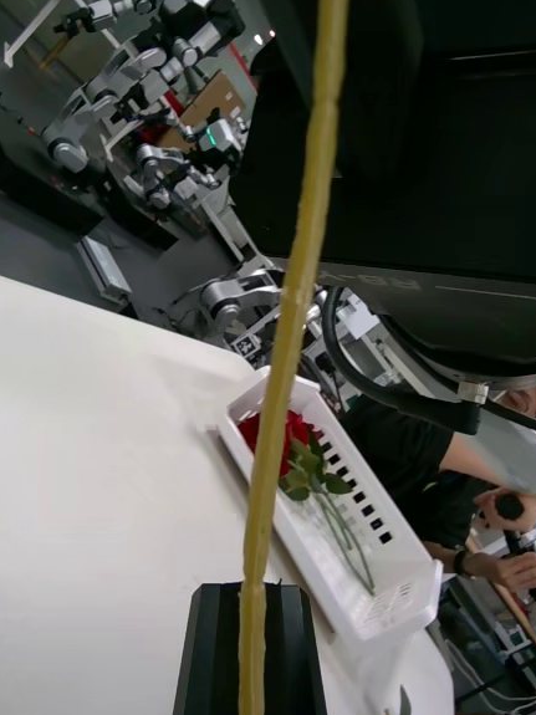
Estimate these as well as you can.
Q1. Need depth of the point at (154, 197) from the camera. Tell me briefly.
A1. It's roughly 3.97 m from the lens.

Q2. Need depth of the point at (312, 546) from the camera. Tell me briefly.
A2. It's roughly 0.70 m from the lens.

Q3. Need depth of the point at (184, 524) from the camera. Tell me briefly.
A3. It's roughly 0.49 m from the lens.

